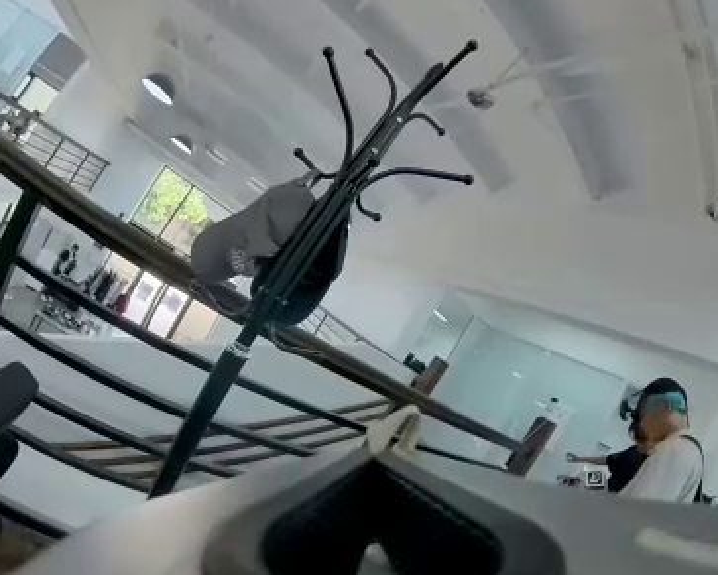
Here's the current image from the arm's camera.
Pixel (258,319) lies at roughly 54 centimeters from the camera.
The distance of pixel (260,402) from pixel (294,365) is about 47 centimeters.
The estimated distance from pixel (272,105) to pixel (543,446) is 546 centimeters.
